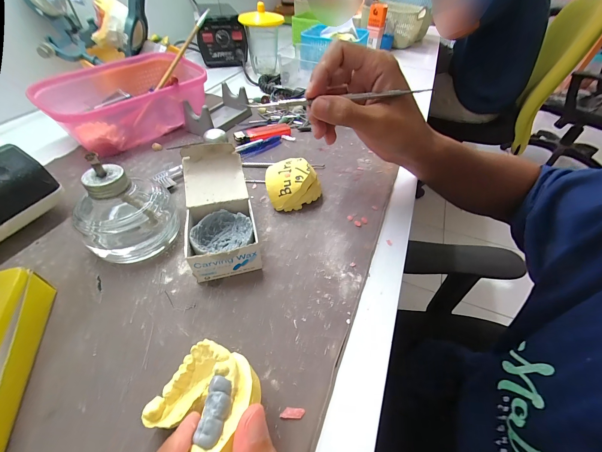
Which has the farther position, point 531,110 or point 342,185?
point 531,110

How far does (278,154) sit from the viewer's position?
347 mm

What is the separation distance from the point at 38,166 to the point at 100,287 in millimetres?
127

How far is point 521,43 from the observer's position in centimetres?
95.1

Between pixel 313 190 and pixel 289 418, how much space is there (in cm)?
19.1

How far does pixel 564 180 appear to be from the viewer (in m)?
0.276

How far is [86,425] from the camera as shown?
150 millimetres

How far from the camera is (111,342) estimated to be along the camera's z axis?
0.179 meters

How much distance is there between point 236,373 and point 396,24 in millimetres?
839

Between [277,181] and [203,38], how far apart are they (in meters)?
0.471

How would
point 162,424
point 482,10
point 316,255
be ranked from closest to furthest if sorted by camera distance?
point 162,424
point 316,255
point 482,10

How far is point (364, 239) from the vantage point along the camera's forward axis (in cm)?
25.0

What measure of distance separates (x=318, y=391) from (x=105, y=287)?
182 millimetres

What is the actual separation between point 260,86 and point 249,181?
0.291 m

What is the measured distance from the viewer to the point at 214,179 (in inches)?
9.33

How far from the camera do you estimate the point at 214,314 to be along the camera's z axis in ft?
0.643

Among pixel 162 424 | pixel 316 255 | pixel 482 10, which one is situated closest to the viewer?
pixel 162 424

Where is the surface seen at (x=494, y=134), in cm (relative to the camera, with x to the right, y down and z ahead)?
(90.7, -42.8, 121.3)

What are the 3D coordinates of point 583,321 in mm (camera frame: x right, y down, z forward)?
(236, 80, 215)

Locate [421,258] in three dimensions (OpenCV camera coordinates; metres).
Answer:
(0.216, 0.057, 0.464)

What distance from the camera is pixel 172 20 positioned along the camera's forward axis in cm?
66.1

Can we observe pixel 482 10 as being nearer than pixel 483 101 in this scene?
No
